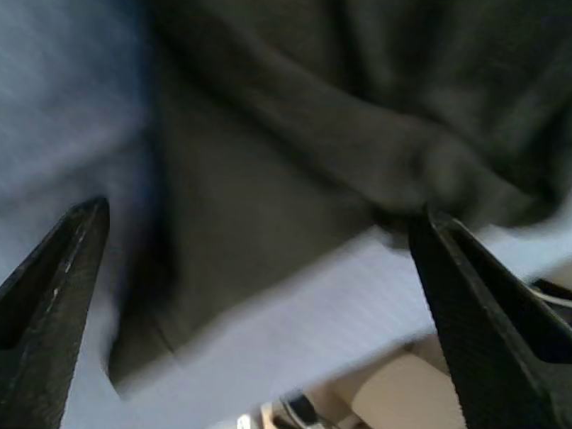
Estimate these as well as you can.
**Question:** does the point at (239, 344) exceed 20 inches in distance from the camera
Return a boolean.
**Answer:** false

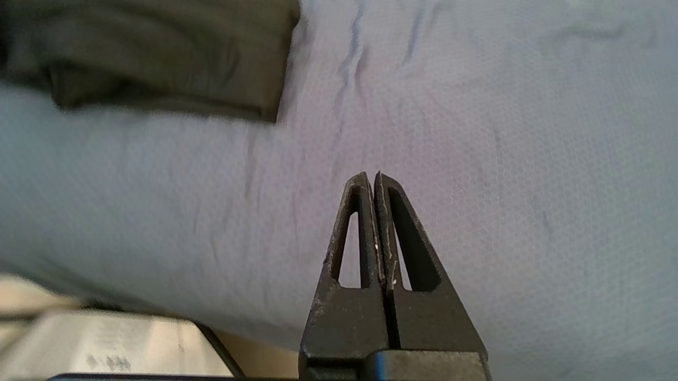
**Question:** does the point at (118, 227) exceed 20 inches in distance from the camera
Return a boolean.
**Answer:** false

